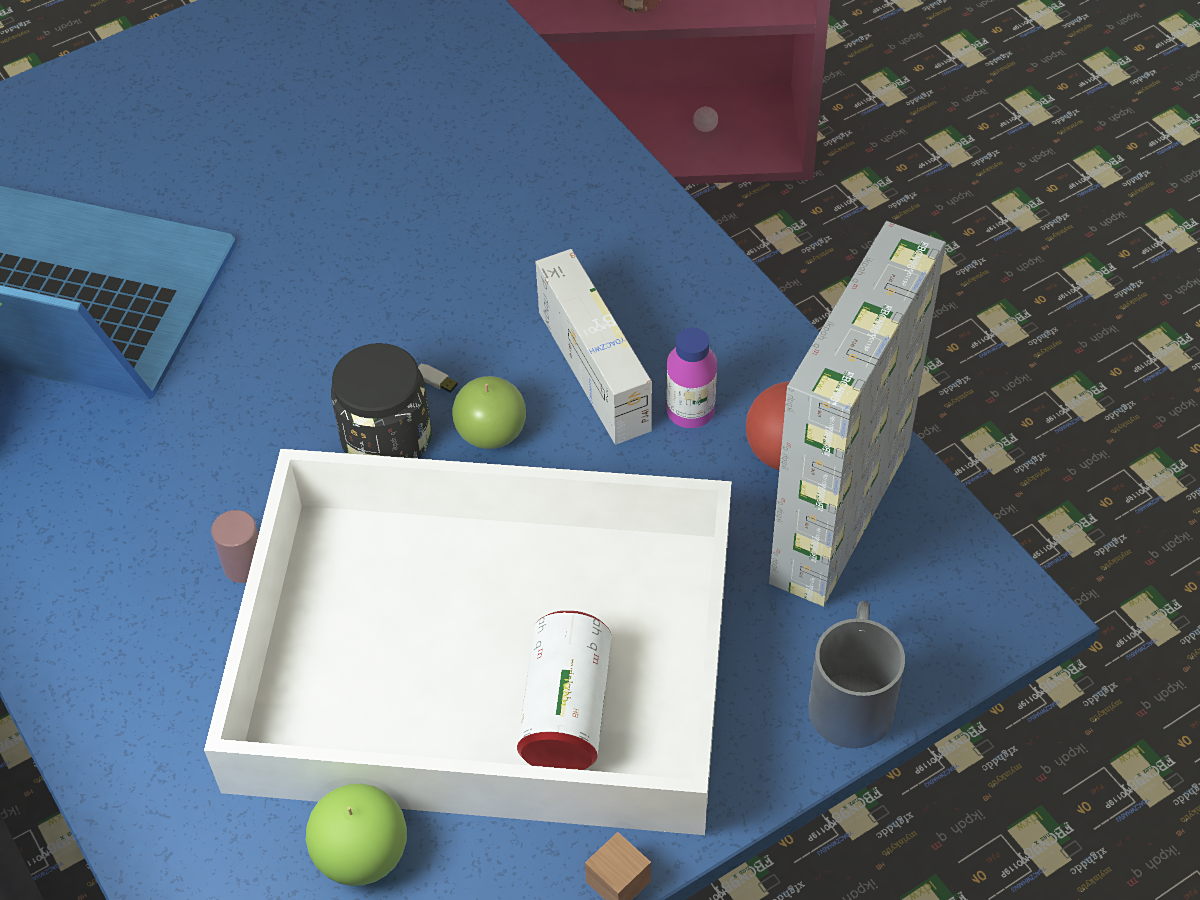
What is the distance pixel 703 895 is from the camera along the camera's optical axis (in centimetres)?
232.3

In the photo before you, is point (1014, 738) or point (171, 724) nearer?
point (171, 724)

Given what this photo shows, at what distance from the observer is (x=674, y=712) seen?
1.623 meters

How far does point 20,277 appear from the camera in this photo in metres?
1.920

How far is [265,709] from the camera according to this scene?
1632mm

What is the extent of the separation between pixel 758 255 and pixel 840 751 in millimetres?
1450

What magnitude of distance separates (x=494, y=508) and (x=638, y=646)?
18.6 cm

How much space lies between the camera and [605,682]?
5.247ft

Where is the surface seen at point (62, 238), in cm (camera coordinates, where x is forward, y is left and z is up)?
(195.2, 54.5, 21.4)

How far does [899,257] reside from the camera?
5.093 ft

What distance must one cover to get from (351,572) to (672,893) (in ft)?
1.355

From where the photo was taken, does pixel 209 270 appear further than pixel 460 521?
Yes

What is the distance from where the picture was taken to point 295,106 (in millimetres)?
2077

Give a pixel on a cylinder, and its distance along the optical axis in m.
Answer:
(235, 543), 1.665 m

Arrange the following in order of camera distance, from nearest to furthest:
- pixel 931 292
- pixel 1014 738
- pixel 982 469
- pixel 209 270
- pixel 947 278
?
pixel 931 292
pixel 209 270
pixel 1014 738
pixel 982 469
pixel 947 278

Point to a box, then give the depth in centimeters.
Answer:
(853, 411), 147.4 centimeters

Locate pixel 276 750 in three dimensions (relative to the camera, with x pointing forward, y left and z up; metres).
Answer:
(1.528, 0.257, -0.239)

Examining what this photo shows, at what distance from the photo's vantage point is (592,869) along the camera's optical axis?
4.931ft

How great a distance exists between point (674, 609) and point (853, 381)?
1.017 feet
